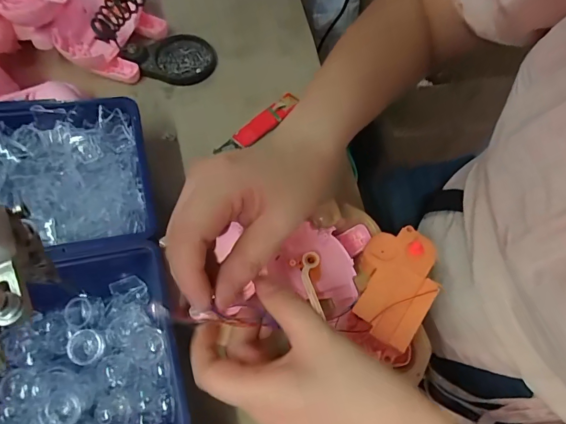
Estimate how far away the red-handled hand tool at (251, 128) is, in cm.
38.8
